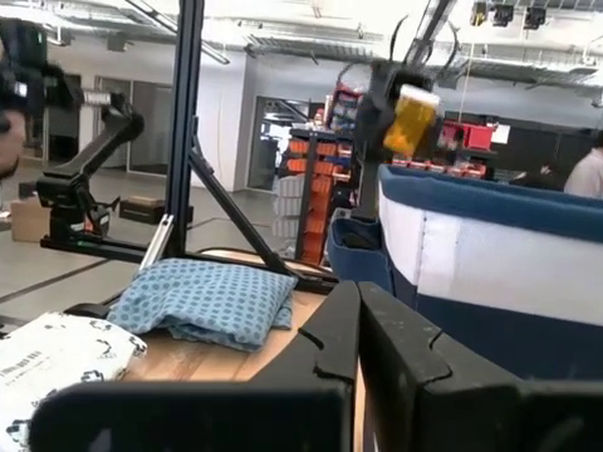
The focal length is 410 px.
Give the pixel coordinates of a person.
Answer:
(596, 165)

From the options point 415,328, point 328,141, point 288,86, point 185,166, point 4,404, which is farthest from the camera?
point 288,86

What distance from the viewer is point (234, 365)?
0.481 m

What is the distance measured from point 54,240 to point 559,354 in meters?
0.900

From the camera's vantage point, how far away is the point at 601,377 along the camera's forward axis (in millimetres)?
135

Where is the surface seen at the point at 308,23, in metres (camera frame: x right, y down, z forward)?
(0.071, -2.060, 4.120)

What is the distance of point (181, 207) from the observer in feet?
2.533

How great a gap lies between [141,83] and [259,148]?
1.507 meters

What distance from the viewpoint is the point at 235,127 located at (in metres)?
4.877

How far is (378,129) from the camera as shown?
0.500 meters

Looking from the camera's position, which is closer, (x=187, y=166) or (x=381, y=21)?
(x=187, y=166)

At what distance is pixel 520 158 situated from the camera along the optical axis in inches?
142.96

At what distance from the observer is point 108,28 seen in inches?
179.11

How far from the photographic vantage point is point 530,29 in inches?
137.49

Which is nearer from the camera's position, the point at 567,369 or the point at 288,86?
the point at 567,369

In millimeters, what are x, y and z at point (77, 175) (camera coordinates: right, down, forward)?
(-431, -98, 791)

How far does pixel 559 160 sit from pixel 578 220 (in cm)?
417.5

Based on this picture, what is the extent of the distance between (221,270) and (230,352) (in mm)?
171
